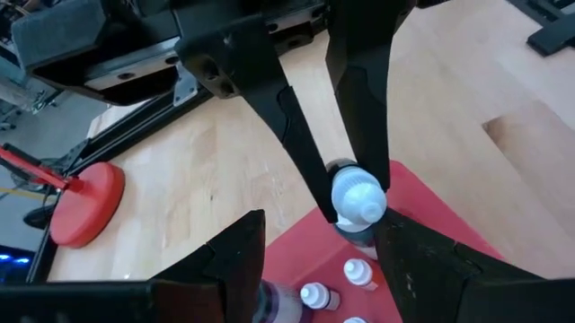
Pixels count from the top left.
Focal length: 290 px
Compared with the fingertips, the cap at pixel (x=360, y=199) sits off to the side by 0.01 metres right.
